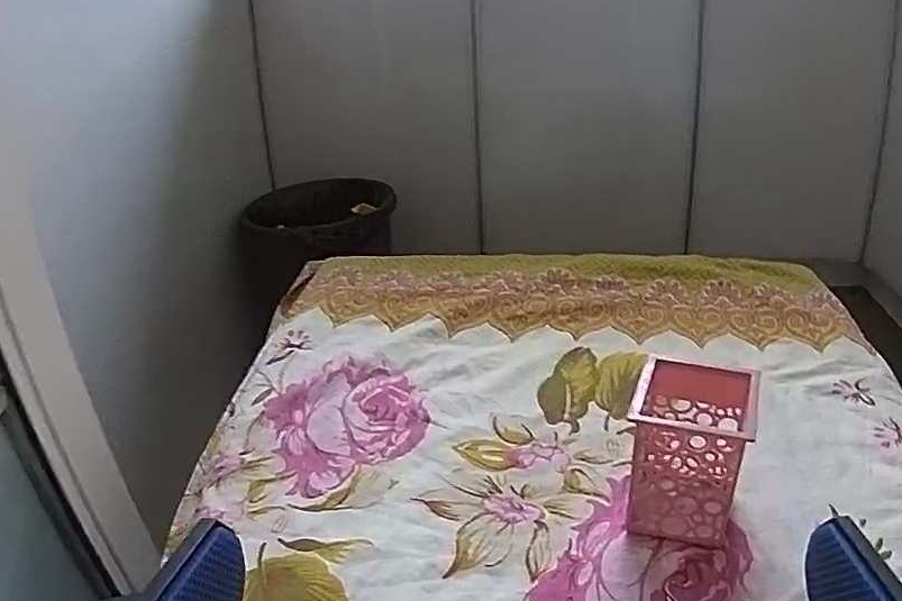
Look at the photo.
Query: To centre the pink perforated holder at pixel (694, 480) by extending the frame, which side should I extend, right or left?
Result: Right.
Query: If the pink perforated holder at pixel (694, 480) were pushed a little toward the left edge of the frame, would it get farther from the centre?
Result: No.
